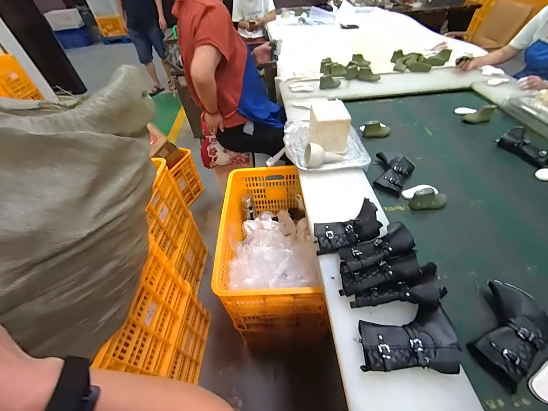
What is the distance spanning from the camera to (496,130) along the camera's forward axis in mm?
1142

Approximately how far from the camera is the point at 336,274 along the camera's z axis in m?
0.641

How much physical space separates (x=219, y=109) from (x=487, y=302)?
120.6 centimetres

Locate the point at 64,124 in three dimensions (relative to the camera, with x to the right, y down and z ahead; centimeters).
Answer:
(-33.1, -12.7, 38.1)

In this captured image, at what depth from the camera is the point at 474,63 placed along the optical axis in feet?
4.839

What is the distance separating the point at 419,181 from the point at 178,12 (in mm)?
1202

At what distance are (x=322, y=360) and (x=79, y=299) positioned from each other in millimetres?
981

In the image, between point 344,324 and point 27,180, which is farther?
point 344,324

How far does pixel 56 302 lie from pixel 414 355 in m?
0.689

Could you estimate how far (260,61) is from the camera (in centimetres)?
122.1

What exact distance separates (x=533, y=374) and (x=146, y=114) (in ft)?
3.321

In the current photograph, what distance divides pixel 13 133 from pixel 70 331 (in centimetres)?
39.6

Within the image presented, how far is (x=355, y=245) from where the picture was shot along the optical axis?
2.233 ft

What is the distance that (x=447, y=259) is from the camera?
72.6 cm

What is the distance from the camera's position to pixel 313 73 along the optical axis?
63.20 inches

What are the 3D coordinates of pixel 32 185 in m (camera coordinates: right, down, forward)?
(-0.357, -0.030, 0.357)

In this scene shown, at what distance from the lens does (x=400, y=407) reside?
468 millimetres

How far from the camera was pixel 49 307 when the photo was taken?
0.419 metres

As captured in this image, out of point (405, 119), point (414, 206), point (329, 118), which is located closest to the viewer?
point (414, 206)

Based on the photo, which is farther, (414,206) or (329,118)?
(329,118)

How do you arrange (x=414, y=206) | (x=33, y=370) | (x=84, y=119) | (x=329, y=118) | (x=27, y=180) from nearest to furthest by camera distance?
(x=33, y=370) → (x=27, y=180) → (x=84, y=119) → (x=414, y=206) → (x=329, y=118)

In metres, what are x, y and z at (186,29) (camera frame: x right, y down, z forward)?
(-0.358, -0.722, 0.990)

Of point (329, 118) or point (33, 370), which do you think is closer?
point (33, 370)
